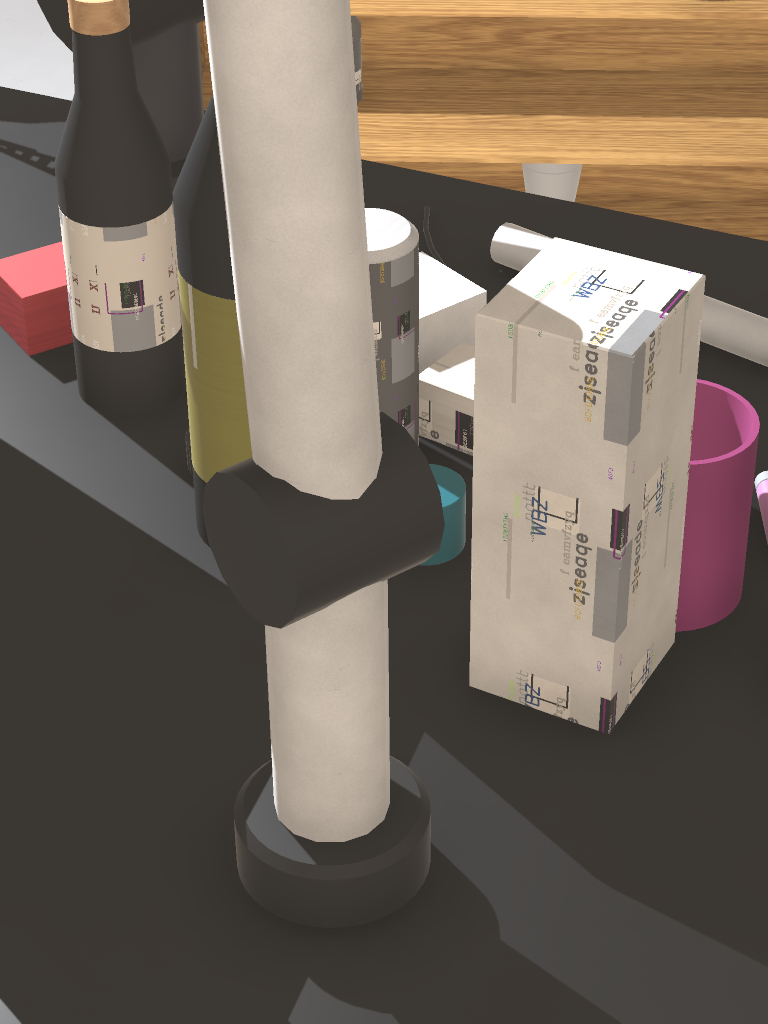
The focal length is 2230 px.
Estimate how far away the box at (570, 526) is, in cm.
100.6
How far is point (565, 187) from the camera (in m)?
2.909
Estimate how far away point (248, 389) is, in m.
0.788
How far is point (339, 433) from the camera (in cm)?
78.5
